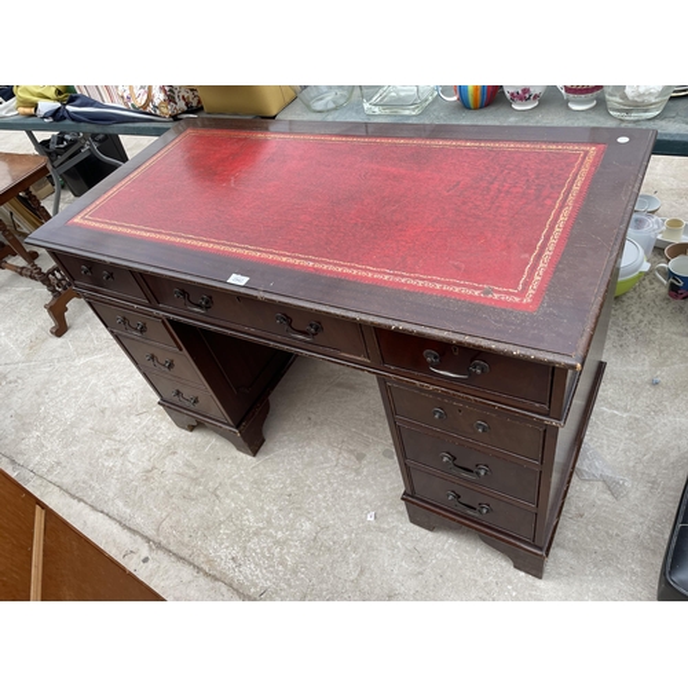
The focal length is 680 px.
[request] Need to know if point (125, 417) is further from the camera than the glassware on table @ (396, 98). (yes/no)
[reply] Yes.
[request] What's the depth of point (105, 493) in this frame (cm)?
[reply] Approximately 234.7 centimeters.
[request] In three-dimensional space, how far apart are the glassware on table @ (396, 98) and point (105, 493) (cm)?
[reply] About 165.0 centimeters.
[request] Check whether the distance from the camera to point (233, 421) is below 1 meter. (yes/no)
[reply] No.
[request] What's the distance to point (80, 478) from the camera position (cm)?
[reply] Depth: 241.3 centimeters.
